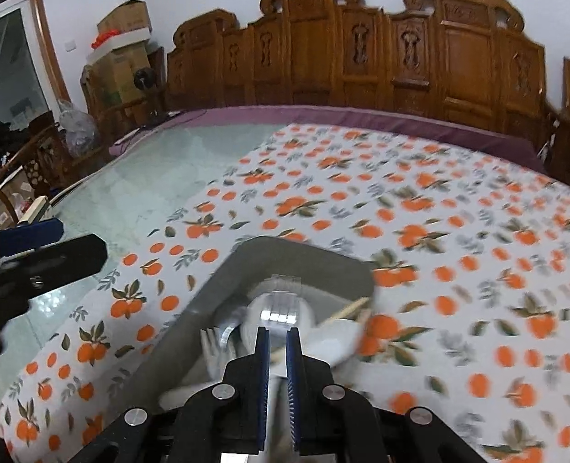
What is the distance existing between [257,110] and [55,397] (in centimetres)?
132.8

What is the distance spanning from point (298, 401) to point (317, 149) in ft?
1.613

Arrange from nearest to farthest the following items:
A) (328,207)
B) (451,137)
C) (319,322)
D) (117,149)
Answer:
(319,322), (328,207), (451,137), (117,149)

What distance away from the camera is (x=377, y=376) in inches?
7.27

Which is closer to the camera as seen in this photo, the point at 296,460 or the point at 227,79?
the point at 296,460

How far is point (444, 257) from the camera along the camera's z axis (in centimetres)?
26.7

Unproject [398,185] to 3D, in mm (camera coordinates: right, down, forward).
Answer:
(164, -70, 384)

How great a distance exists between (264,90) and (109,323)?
1369 millimetres

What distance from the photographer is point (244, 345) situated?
8.23 inches

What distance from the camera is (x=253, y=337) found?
202mm

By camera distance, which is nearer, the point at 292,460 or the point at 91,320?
the point at 292,460

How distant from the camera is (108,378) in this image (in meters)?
0.203

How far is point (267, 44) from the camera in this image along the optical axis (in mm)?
1214

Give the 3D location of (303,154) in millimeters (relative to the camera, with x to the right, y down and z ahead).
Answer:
(35, -141, 502)

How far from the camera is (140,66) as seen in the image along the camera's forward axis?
151.1 cm

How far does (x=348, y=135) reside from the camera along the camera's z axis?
21.89 inches

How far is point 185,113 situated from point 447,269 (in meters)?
1.714

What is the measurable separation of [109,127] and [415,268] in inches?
72.85

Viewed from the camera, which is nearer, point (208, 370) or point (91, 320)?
point (208, 370)

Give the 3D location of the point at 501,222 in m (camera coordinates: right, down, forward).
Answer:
(0.291, -0.024, 0.298)

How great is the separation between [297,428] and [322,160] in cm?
45.1

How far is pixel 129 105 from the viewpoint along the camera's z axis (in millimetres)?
1470

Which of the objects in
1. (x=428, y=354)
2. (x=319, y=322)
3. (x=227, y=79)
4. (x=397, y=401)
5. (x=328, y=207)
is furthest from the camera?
(x=227, y=79)
